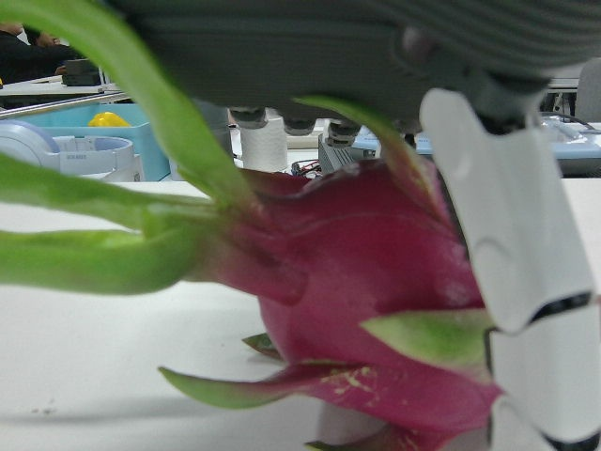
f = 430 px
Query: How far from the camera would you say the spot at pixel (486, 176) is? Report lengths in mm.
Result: Roughly 71 millimetres from the viewpoint.
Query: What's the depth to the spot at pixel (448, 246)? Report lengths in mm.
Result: Its depth is about 122 millimetres.
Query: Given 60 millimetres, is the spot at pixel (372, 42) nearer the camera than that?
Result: No
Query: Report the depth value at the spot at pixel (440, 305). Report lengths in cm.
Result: I'd say 12.1 centimetres.
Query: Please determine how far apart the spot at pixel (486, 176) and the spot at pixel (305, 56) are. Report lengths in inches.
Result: That's roughly 1.6 inches.
